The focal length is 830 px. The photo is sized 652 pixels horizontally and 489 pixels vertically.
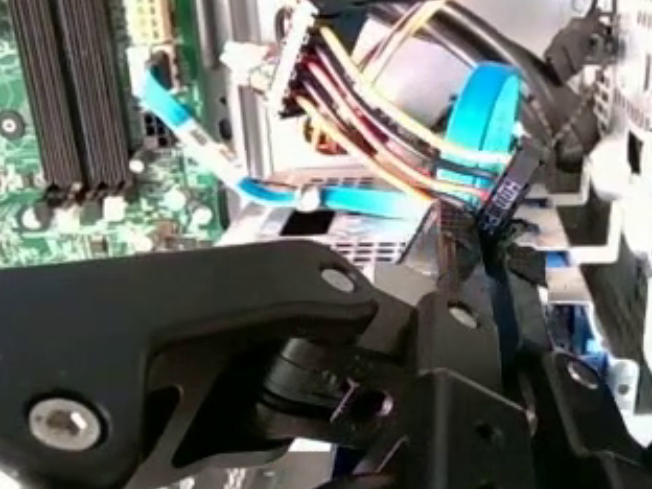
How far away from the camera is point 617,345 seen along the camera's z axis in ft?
0.679

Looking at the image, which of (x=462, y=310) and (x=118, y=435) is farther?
(x=462, y=310)

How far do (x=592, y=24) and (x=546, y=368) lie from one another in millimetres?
183

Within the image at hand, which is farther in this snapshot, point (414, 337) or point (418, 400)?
point (414, 337)

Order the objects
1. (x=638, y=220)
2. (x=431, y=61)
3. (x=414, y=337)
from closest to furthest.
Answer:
(x=414, y=337)
(x=638, y=220)
(x=431, y=61)

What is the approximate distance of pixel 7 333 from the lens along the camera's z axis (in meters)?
0.080

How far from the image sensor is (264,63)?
33.3 cm

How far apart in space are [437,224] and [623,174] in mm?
89

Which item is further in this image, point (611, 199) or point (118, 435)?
point (611, 199)

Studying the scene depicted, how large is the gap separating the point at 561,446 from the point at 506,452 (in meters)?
0.022

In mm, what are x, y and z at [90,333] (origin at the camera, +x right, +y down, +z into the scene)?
(-24, 9, 85)

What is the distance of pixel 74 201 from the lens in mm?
353

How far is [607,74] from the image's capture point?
267mm

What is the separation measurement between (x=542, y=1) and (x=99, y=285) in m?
0.273

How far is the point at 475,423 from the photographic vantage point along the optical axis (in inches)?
3.60

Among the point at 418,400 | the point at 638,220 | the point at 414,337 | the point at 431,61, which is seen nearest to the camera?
the point at 418,400

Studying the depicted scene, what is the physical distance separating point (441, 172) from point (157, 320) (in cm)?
10.2

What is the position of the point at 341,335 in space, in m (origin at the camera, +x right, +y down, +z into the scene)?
(0.002, 0.013, 0.113)

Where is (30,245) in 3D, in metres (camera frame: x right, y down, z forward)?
(-0.129, 0.001, 0.376)

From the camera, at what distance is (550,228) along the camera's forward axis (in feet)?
0.878

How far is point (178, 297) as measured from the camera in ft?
0.318

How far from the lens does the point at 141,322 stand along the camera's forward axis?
0.295 feet

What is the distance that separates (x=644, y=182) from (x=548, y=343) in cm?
8.2
